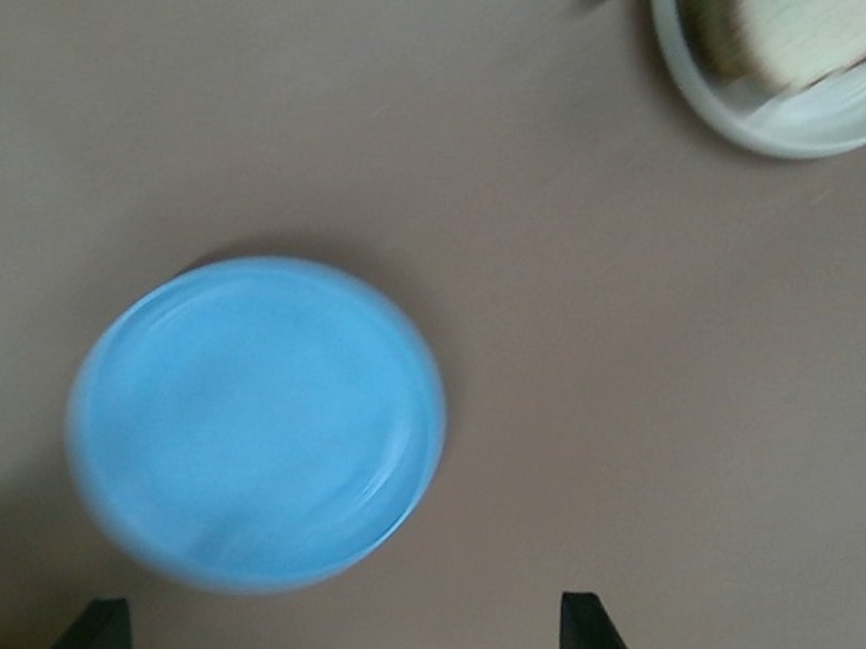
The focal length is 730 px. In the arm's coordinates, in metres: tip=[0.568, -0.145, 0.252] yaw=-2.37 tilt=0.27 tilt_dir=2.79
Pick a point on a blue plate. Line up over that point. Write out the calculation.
Blue plate: pixel (255, 414)
Spot straight below the gripper: (322, 303)
Offset right in the picture: about -0.042 m
Offset up in the picture: about -0.066 m
Picture right, in the arm's axes = (cos(yaw), sin(yaw)) = (cos(-2.37), sin(-2.37)) = (-0.717, -0.697)
Picture up, in the arm's axes = (-sin(yaw), cos(yaw)) = (0.697, -0.717)
Move = offset right * picture right + offset up * picture up = -0.042 * (-0.717, -0.697) + (-0.066) * (0.697, -0.717) = (-0.016, 0.077) m
Goal = tip + move = (0.568, -0.145) + (-0.016, 0.077) = (0.552, -0.068) m
Length of the move = sqrt((-0.016)^2 + 0.077^2) = 0.079 m
Lined up to begin with (within 0.02 m)? 0.079 >= 0.02, so no
